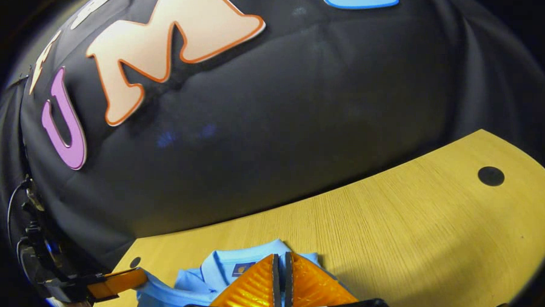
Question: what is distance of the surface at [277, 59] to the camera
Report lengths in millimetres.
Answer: 260 mm.

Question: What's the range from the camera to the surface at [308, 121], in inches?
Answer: 11.7 in.

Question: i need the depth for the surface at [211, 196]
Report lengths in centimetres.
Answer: 36.2 cm.

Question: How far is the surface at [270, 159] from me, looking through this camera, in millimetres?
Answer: 325 mm.

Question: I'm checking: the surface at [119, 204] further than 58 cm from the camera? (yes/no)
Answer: No.

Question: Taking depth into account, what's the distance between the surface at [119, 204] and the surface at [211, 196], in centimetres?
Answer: 26.8 cm.

